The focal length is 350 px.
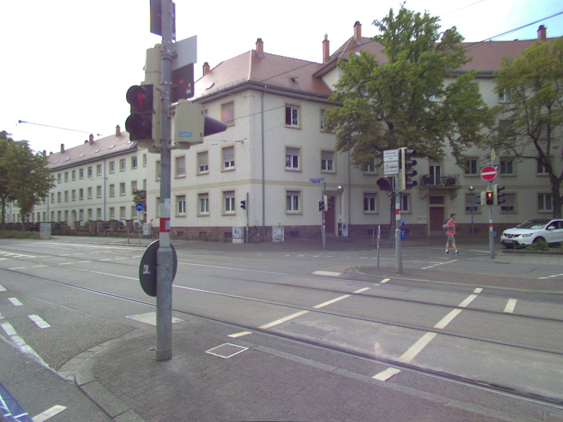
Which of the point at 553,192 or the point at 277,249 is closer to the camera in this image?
the point at 277,249

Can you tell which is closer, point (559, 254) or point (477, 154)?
point (559, 254)

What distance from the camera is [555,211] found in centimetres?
2649

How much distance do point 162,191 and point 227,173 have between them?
7648 millimetres

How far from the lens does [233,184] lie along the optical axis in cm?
2387

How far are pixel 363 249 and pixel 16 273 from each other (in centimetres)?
1603

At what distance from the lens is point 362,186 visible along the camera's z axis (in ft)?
90.2

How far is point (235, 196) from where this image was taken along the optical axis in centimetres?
2372

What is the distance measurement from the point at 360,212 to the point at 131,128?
2500 cm

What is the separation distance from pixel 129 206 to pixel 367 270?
129ft

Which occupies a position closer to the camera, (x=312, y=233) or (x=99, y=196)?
(x=312, y=233)

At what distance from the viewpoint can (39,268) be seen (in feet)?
38.0

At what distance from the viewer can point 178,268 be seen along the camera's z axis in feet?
37.7

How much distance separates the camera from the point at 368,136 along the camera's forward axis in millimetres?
19546

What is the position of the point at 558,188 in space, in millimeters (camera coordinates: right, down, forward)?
(20233, -1581, 26274)

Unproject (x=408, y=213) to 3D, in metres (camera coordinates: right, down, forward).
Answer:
(10.23, 0.22, 28.58)

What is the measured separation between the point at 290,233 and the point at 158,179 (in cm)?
1274

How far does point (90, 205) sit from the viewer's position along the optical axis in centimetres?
4938

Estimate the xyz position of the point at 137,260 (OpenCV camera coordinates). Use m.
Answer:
(-5.90, 1.94, 14.16)

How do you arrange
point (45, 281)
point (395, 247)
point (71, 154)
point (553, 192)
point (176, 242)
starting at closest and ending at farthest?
point (45, 281) < point (395, 247) < point (176, 242) < point (553, 192) < point (71, 154)

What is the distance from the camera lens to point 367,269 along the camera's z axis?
1010 centimetres

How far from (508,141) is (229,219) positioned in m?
24.1

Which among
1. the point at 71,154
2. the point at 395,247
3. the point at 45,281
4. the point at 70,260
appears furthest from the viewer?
the point at 71,154
